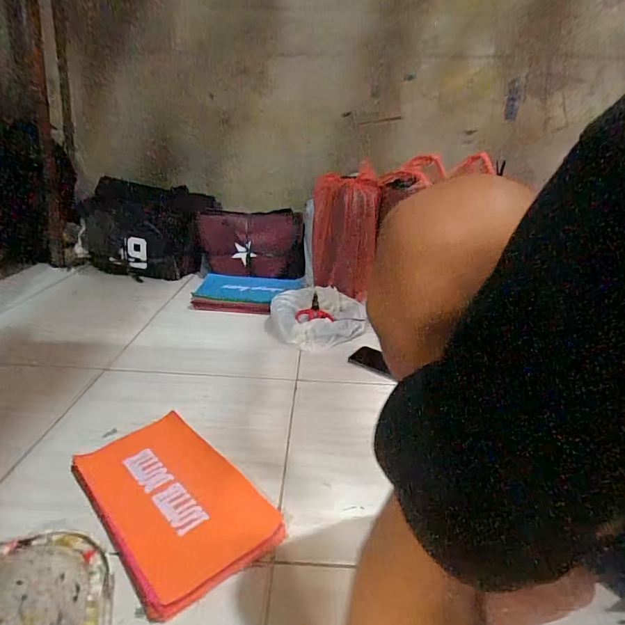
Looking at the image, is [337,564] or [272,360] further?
[272,360]

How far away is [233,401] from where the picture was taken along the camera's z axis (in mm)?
783

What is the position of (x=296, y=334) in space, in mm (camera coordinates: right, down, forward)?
(-37, 52, 981)

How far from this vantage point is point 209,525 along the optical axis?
1.705 feet

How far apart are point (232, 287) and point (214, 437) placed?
0.64m

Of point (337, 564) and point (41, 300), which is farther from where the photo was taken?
point (41, 300)

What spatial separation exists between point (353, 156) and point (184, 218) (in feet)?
1.94

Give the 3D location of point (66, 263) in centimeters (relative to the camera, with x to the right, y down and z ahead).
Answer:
(-90.1, -18.0, 151.7)

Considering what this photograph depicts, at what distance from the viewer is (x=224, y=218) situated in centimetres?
136.8

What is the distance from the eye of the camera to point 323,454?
0.67 meters

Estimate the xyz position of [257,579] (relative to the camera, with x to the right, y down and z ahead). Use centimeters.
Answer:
(-6.3, 30.4, 47.1)

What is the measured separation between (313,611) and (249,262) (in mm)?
1157

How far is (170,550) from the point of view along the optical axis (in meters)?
0.48

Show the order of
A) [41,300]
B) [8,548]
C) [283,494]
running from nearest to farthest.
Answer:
[8,548] → [283,494] → [41,300]

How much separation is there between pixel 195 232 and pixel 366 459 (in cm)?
102.3

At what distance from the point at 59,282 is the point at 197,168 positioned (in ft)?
1.92

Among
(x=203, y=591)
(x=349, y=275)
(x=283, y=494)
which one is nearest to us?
(x=203, y=591)

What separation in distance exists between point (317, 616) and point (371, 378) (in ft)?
1.64

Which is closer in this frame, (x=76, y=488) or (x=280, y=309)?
(x=76, y=488)

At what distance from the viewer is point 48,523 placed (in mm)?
540

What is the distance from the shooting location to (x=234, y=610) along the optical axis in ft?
1.45

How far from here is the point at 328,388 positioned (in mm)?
852

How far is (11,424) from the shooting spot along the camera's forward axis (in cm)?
74.5
